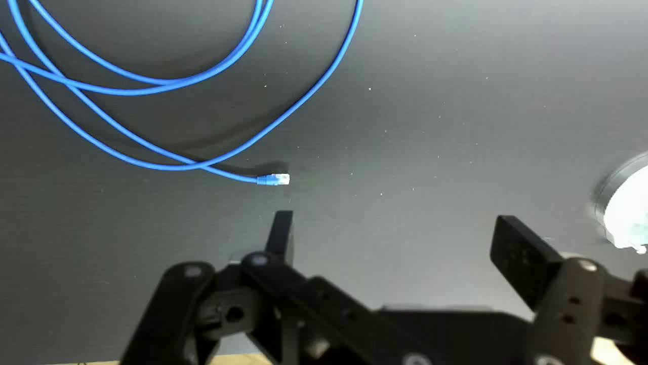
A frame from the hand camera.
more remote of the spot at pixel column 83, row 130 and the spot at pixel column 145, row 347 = spot at pixel column 83, row 130
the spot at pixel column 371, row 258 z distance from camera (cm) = 58.1
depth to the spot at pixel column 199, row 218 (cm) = 49.8
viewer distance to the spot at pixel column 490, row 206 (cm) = 55.9
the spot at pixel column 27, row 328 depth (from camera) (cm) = 56.0
